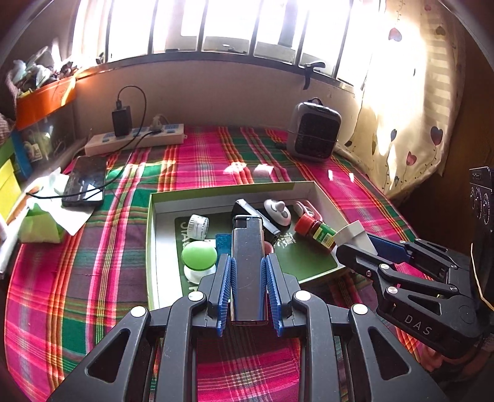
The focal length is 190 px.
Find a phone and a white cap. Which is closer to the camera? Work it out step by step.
Phone: pixel (85, 182), depth ≈ 22.9 cm
White cap: pixel (198, 226), depth ≈ 20.3 cm
Comparison: 20.3 < 22.9
Answer: white cap
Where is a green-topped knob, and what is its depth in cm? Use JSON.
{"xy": [199, 258], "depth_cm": 16.6}
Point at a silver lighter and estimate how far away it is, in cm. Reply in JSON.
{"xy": [249, 266], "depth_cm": 11.7}
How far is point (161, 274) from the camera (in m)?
0.176
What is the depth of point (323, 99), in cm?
50.0
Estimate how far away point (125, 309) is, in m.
0.141
